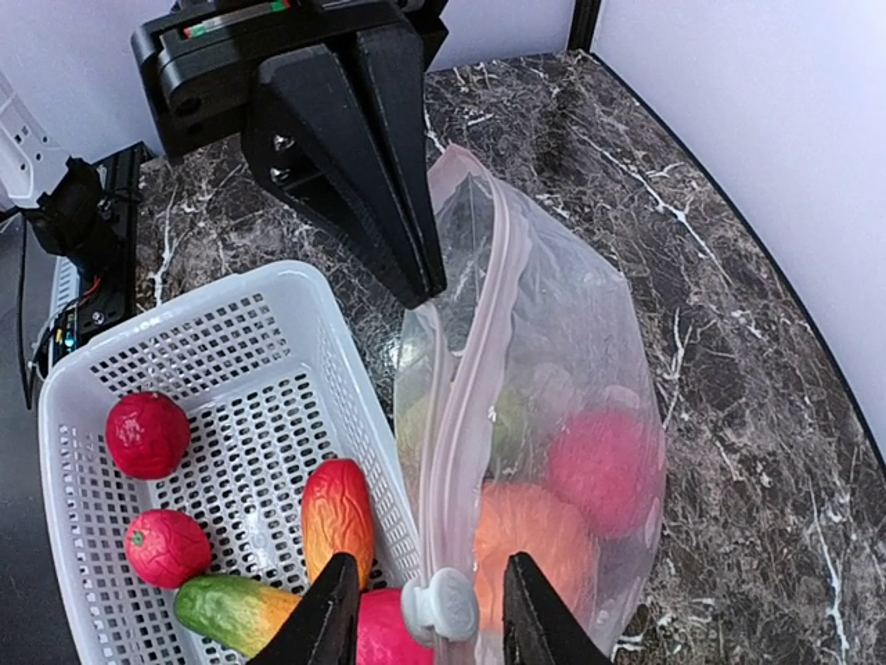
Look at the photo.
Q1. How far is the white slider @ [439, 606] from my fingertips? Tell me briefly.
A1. 1.3 centimetres in a straight line.

